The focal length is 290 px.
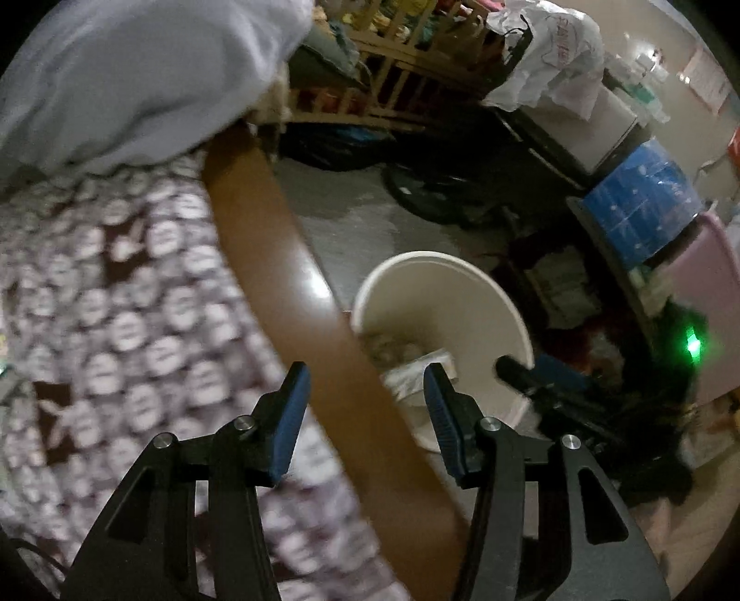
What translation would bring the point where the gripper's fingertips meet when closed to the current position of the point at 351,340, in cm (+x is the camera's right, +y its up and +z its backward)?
(-0.9, 0.8, -6.1)

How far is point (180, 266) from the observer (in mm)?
160

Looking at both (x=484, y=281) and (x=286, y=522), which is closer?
(x=286, y=522)

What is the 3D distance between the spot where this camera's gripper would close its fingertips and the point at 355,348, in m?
0.059

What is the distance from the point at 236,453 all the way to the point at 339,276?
726mm

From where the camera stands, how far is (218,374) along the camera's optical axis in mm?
142

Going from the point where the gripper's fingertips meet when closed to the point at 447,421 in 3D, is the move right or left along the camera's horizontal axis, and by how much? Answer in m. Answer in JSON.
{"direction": "right", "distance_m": 0.027}

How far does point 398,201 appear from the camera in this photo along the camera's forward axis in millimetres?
1027

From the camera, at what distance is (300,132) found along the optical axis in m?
0.844

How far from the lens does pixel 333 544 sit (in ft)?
0.353

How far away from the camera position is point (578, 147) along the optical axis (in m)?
0.693

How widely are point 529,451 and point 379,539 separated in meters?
0.123

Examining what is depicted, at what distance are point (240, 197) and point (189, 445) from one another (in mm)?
211

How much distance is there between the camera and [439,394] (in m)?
0.099

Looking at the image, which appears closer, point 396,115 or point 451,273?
point 451,273

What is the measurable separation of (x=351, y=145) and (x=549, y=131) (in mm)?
742

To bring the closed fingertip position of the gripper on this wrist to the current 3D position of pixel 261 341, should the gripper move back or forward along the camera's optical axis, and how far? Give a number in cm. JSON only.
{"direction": "forward", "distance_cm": 2.5}

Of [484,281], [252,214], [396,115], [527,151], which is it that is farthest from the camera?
[396,115]

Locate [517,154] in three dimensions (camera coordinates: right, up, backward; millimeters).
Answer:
(565, 552, -853)

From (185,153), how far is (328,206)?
71.3cm

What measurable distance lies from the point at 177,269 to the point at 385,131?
3.328 ft

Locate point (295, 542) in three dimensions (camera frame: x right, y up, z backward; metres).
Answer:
(-0.037, -0.127, -0.107)

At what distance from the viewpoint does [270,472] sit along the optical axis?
6.2 cm

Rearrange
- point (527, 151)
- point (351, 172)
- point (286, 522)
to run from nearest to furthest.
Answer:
point (286, 522) → point (527, 151) → point (351, 172)

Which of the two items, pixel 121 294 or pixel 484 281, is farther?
pixel 484 281

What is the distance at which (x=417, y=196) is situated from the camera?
102.3cm

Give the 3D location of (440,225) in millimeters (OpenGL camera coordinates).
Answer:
(289, 296, -1049)
